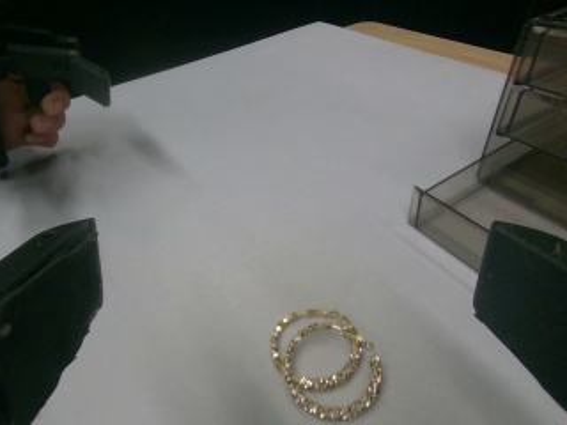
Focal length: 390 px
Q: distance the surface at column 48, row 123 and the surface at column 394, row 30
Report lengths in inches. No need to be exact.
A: About 20 inches
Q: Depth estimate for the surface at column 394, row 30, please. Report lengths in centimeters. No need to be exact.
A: About 60 centimeters
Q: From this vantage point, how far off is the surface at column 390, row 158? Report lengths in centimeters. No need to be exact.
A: About 31 centimeters
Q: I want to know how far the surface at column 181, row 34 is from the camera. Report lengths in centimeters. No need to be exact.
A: About 56 centimeters
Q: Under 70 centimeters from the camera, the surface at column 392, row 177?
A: Yep
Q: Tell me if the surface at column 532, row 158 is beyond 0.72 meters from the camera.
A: Nope
